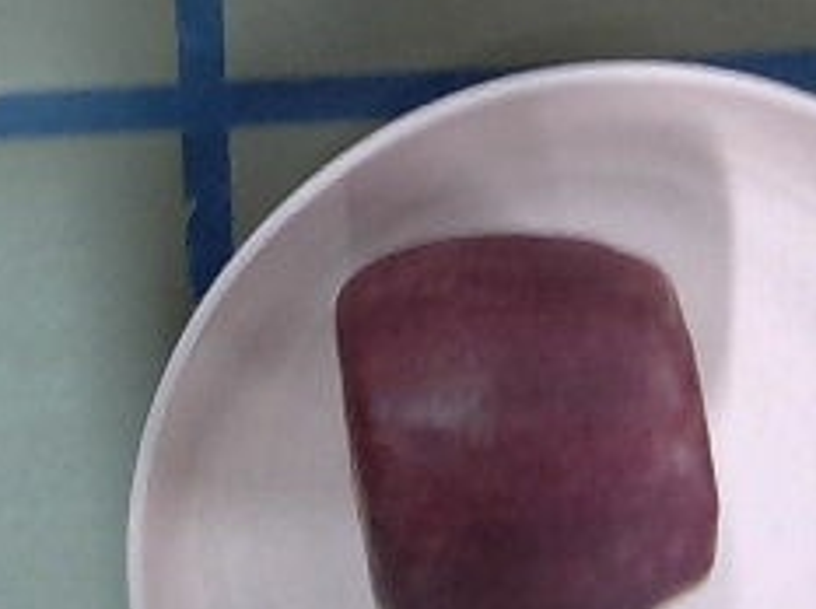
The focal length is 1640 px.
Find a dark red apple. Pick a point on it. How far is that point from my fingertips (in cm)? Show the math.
Where the fingertips would meet: pixel (461, 524), depth: about 15.9 cm
Dark red apple: pixel (530, 439), depth: about 27.5 cm
Ahead = object depth - fingertip depth = 27.5 - 15.9 = 11.6 cm
Right of the fingertips: about 2.0 cm
Down from the fingertips: about 1.4 cm
Straight-line distance = sqrt(ahead^2 + right^2 + down^2) = sqrt(11.6^2 + 2.0^2 + 1.4^2) = 11.9 cm
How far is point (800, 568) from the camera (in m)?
0.362
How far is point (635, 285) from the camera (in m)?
0.292
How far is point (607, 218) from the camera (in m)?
0.343
